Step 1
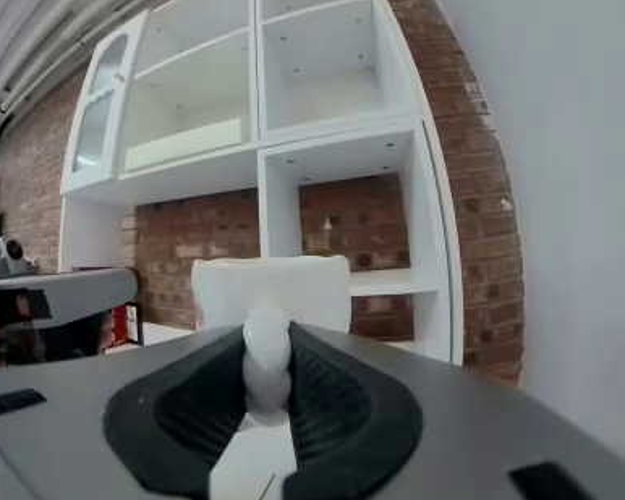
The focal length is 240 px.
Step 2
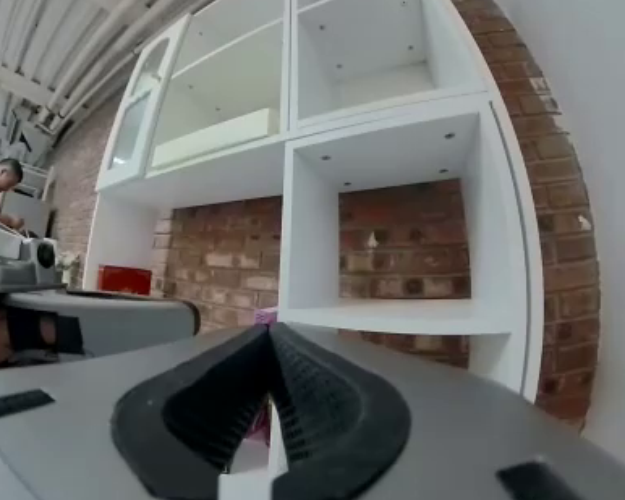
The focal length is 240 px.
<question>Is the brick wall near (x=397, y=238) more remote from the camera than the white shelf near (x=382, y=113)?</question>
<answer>Yes</answer>
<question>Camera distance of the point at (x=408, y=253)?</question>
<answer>The camera is 56.9 centimeters from the point at (x=408, y=253).</answer>
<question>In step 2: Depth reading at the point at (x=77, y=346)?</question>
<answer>That's 8.6 centimeters.</answer>
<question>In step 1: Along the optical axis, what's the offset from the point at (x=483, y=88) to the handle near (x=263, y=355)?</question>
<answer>Around -48.6 centimeters, I think.</answer>
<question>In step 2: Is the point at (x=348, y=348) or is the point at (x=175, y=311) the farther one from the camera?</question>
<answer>The point at (x=175, y=311) is the more distant one.</answer>
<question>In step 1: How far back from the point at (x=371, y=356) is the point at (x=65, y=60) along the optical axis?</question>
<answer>By about 81.3 centimeters.</answer>
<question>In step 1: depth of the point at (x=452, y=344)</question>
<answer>Estimated at 35.5 centimeters.</answer>
